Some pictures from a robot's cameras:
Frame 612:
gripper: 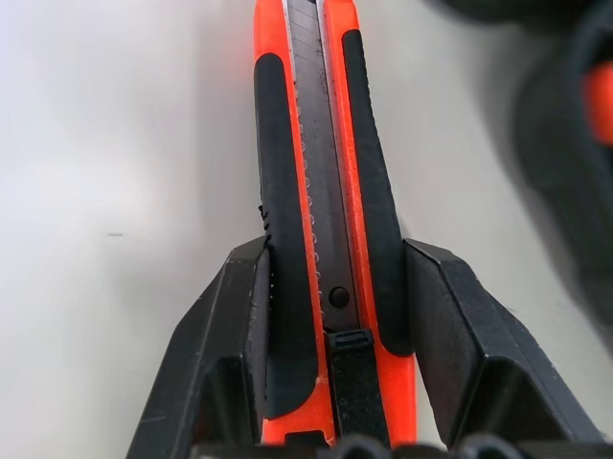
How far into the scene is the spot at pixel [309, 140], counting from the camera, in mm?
92mm.

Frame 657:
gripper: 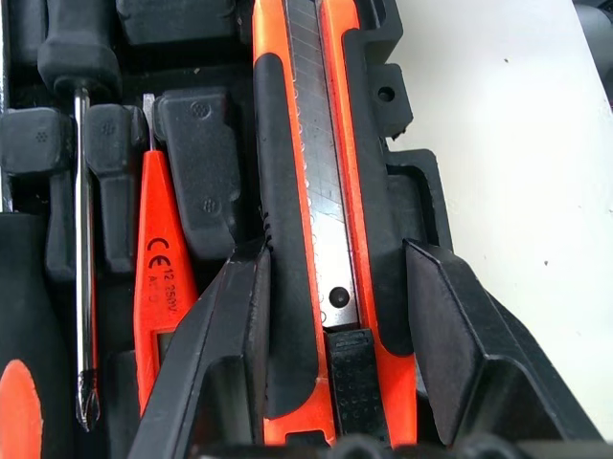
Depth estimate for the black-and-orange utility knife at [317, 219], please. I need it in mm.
99mm.

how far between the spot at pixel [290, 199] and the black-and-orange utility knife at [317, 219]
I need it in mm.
9mm.

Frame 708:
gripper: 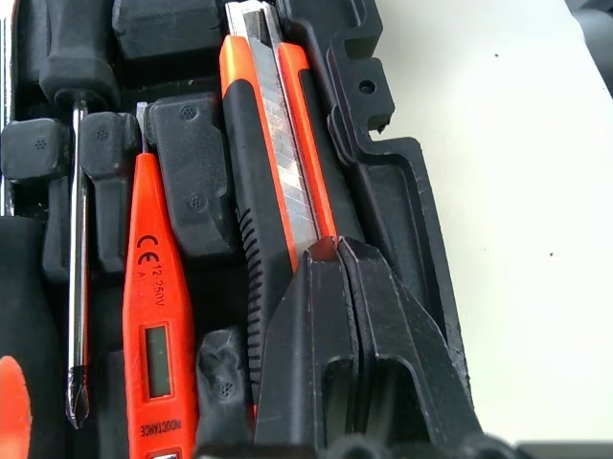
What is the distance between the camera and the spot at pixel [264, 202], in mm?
101mm.

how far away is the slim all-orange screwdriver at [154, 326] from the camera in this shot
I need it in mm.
98mm.

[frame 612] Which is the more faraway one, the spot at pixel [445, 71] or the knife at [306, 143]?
The spot at pixel [445, 71].

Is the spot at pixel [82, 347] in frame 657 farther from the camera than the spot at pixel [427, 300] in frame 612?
Yes.

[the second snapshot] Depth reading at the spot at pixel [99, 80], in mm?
110mm.

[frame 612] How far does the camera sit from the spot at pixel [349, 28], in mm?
97mm.

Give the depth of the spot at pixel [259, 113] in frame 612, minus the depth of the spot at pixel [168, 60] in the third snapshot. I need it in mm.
-36mm.

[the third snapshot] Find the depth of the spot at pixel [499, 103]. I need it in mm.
139mm.

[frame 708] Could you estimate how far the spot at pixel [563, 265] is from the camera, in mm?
123mm.

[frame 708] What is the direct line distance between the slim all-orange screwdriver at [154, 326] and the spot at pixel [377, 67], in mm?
96mm.

